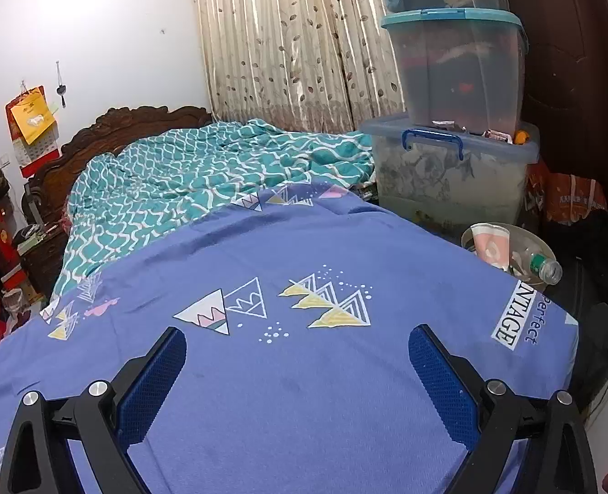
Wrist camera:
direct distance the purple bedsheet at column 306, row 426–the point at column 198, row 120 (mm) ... 2609
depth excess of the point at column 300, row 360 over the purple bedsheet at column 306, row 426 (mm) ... 72
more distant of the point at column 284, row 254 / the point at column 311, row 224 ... point at column 311, row 224
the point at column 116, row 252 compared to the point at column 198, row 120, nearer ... point at column 116, row 252
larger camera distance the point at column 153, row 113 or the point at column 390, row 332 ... point at column 153, row 113
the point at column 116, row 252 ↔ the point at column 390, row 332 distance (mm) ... 765
